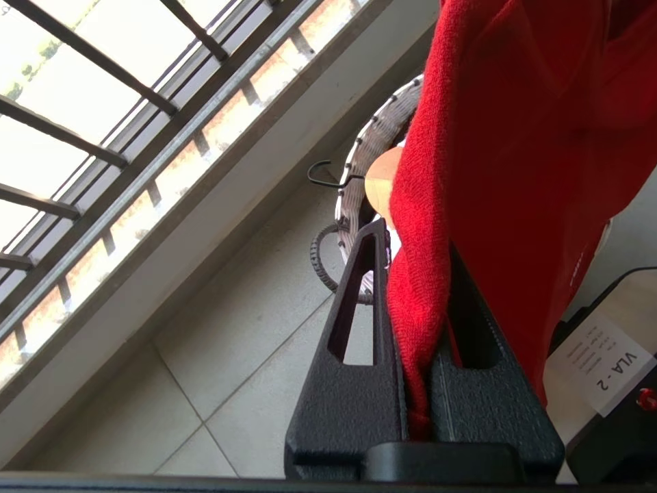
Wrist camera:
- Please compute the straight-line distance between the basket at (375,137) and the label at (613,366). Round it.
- Close to 45 centimetres.
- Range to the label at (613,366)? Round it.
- I'd estimate 55 centimetres.
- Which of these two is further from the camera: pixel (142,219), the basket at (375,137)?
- pixel (142,219)
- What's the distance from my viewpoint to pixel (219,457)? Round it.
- Depth: 100 centimetres.
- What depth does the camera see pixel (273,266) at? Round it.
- The camera is 104 centimetres from pixel (273,266).
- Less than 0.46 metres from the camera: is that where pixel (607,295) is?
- no
